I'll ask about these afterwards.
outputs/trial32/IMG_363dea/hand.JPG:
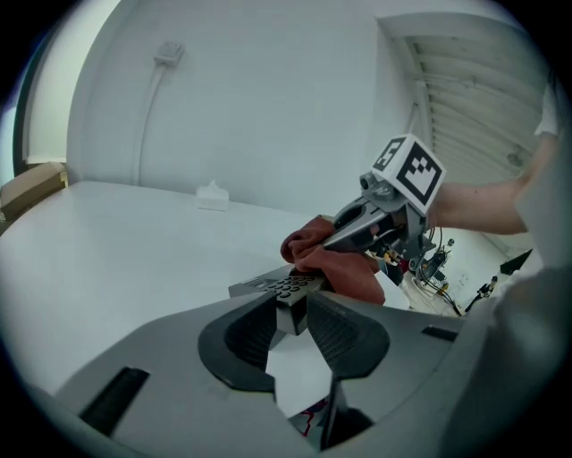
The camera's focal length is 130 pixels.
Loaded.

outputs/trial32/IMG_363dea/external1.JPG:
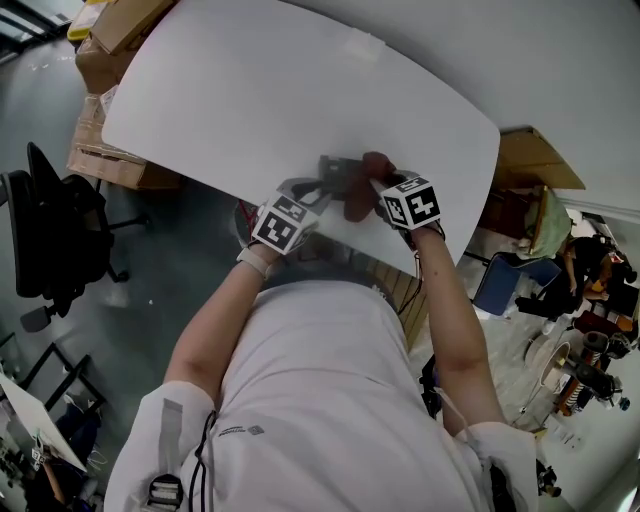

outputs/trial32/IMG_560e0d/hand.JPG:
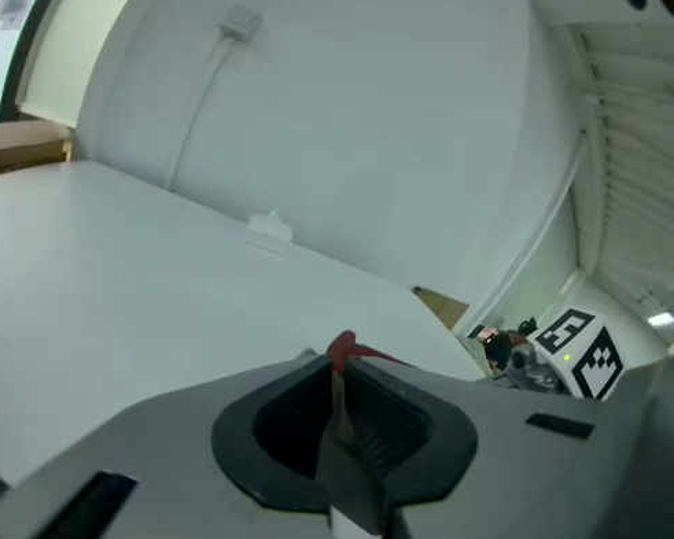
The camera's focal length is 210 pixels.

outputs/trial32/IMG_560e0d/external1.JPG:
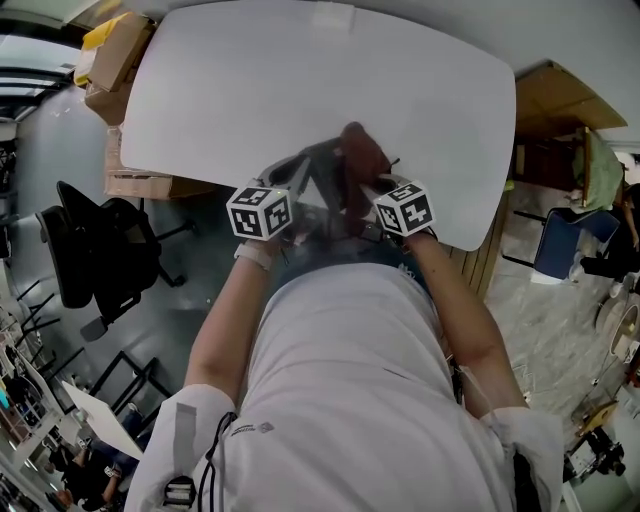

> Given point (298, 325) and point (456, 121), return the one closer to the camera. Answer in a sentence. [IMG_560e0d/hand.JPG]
Point (298, 325) is closest.
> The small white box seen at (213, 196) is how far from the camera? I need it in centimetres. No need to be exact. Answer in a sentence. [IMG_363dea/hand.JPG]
Its depth is about 38 centimetres.
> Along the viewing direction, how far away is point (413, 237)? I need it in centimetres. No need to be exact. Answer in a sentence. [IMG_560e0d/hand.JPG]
The depth is 80 centimetres.
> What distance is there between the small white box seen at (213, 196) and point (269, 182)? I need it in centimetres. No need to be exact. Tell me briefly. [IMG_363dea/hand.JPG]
Somewhere around 33 centimetres.
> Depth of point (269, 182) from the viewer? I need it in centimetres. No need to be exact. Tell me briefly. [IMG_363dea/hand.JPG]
Looks like 65 centimetres.
